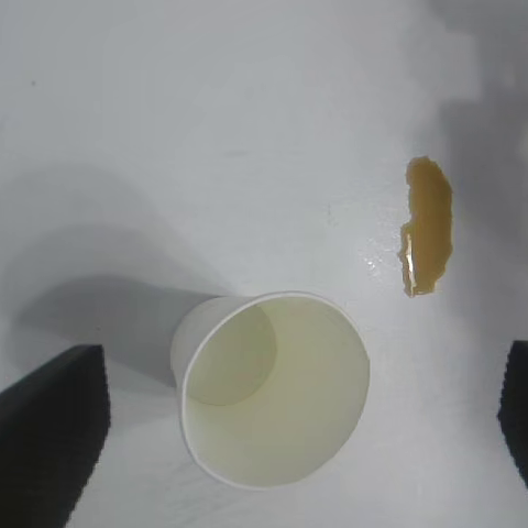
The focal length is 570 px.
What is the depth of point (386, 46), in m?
0.30
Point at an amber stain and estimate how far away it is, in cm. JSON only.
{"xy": [426, 252], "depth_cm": 31.0}
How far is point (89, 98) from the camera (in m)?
0.24
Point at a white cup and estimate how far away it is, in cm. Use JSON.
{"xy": [272, 369], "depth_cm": 27.3}
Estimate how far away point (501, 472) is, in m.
0.34
